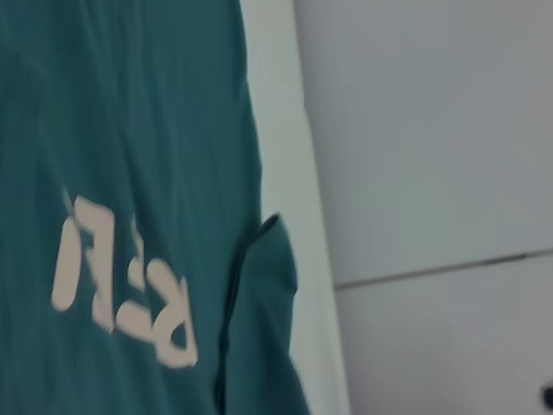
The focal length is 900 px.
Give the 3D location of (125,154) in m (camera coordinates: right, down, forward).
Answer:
(-0.066, -0.023, 0.389)

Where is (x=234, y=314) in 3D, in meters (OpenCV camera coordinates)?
(-0.023, 0.061, 0.508)

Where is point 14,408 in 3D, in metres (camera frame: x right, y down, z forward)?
(-0.079, 0.061, 0.267)

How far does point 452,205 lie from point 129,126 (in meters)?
0.614

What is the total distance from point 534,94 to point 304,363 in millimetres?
416

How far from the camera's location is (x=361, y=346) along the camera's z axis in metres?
0.962

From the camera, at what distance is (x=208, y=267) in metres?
0.495

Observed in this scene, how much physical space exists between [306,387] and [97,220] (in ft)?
1.342

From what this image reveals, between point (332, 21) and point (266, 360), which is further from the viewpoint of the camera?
point (332, 21)

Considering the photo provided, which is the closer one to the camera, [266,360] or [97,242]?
[97,242]

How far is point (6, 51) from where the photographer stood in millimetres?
300

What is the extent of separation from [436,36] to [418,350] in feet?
1.134

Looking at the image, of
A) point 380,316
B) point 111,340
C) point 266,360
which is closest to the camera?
point 111,340

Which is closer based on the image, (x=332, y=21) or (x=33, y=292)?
(x=33, y=292)

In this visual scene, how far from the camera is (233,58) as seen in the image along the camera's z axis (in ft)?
2.150

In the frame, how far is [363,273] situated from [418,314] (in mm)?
72

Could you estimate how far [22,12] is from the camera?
0.318 meters

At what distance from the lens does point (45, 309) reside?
0.304 metres

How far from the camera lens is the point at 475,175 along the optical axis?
972 millimetres

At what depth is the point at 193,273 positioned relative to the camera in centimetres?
46.4

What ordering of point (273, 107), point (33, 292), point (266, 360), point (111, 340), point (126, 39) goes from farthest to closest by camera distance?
point (273, 107)
point (266, 360)
point (126, 39)
point (111, 340)
point (33, 292)

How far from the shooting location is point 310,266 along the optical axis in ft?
2.833

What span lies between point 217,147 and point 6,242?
291 mm
